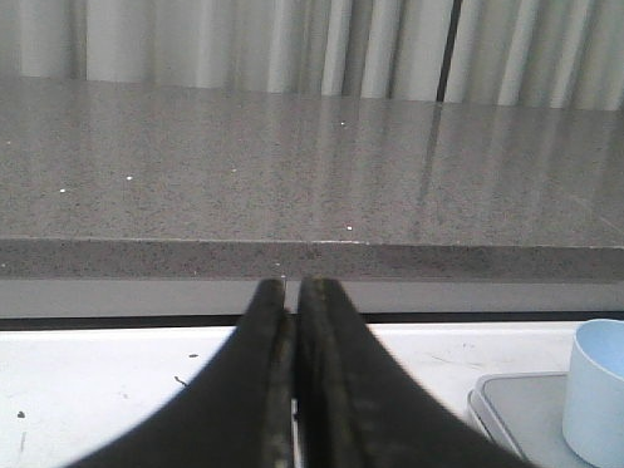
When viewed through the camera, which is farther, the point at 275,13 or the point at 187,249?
the point at 275,13

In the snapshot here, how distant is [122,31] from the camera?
3.557ft

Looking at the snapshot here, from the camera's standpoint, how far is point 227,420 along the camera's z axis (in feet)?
0.24

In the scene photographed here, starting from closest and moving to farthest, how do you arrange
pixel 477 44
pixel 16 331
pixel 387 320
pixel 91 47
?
pixel 16 331 < pixel 387 320 < pixel 91 47 < pixel 477 44

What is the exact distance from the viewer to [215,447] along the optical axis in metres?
0.07

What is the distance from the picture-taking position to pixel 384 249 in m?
0.61

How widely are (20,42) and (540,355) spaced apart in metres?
0.99

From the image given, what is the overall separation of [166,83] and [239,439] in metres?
1.18

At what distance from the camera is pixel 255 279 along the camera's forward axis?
0.61 meters

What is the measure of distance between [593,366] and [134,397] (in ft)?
1.15

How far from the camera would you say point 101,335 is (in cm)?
59.2

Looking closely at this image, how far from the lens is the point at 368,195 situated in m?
0.72

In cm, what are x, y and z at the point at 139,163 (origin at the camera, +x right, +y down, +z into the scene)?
(-21.1, -8.6, 74.9)

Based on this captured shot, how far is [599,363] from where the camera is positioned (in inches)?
17.90

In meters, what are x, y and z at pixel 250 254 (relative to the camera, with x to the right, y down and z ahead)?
(-0.059, 0.019, 0.593)

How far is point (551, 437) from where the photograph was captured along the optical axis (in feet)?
1.55

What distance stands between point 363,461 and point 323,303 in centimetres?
4.2

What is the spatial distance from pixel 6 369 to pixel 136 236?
153 mm

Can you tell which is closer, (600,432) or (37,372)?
(600,432)

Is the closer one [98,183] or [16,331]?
[16,331]

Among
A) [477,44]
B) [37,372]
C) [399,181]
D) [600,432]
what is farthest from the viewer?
[477,44]

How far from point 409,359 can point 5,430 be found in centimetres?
34.9

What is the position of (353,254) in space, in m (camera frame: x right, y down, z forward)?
(0.041, 0.020, 0.610)
